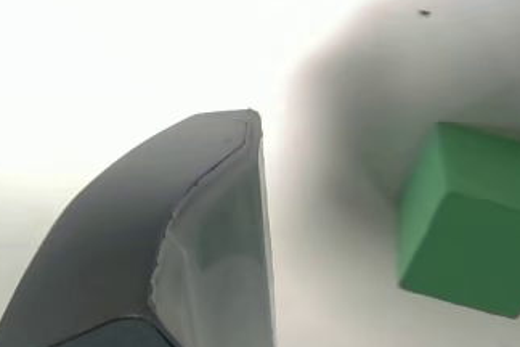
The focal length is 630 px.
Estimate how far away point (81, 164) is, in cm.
23.7
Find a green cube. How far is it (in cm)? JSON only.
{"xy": [488, 217], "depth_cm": 17.8}
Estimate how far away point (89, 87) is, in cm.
21.7
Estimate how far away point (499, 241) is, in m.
0.18
